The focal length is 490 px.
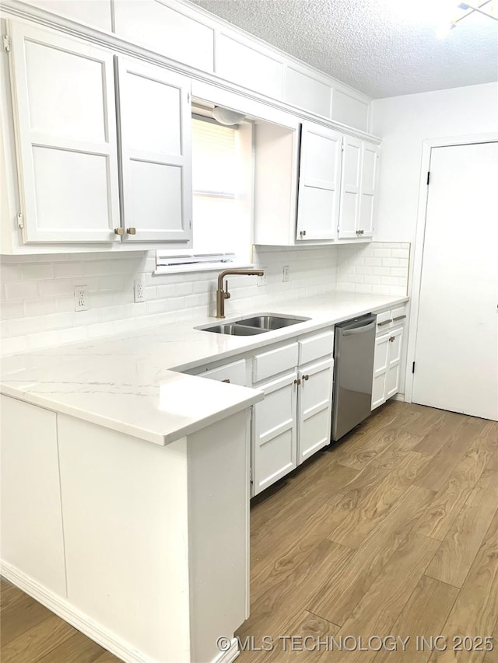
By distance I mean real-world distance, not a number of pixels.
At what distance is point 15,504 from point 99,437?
68 centimetres

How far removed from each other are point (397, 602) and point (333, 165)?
2825 millimetres

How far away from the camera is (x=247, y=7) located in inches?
97.3

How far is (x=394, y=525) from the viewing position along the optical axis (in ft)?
8.48

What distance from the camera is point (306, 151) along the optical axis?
330 centimetres

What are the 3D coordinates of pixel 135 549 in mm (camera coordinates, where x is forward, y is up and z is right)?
(1630, -722, -374)

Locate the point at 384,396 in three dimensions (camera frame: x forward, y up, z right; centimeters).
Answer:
(414, -55, 113)

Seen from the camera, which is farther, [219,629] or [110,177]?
[110,177]

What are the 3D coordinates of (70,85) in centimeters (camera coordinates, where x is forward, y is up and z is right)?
(190, 94, -69)

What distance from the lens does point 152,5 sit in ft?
7.37

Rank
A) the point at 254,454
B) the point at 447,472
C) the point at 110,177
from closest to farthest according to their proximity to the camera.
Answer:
the point at 110,177 < the point at 254,454 < the point at 447,472

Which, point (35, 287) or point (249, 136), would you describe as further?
point (249, 136)

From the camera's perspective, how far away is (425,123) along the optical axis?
404 centimetres

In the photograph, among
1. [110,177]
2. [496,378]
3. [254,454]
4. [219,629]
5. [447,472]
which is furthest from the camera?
[496,378]

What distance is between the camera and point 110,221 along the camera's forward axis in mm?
2105

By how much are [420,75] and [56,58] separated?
2729 millimetres

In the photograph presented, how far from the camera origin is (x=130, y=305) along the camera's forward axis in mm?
2658

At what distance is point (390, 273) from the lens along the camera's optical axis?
14.4 feet

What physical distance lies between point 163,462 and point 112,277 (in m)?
1.32

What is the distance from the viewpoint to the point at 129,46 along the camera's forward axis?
2.07 meters

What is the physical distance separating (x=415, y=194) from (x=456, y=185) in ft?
1.09

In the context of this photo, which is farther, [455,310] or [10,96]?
[455,310]

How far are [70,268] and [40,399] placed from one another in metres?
0.83
